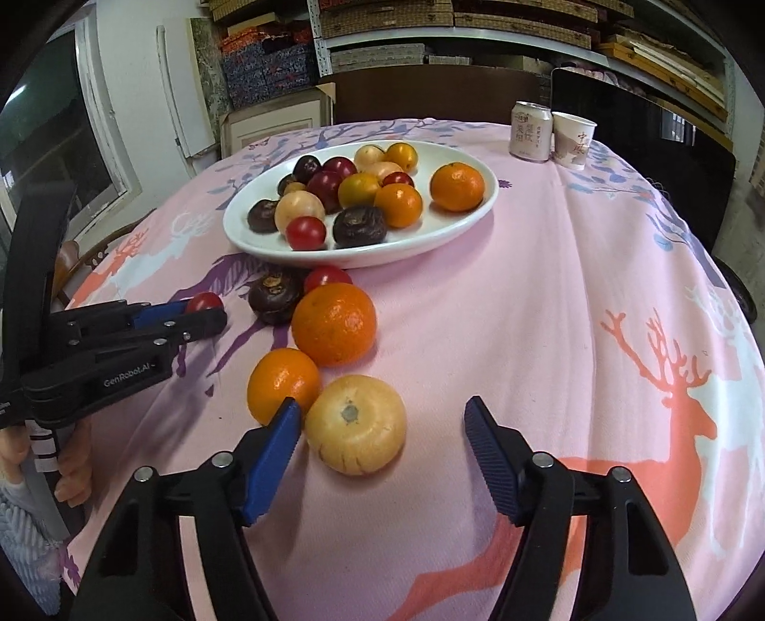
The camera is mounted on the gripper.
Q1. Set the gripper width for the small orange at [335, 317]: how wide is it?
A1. about 1.7 inches

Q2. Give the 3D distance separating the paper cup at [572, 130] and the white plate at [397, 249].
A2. about 14.7 inches

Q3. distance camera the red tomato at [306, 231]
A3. about 7.8 inches

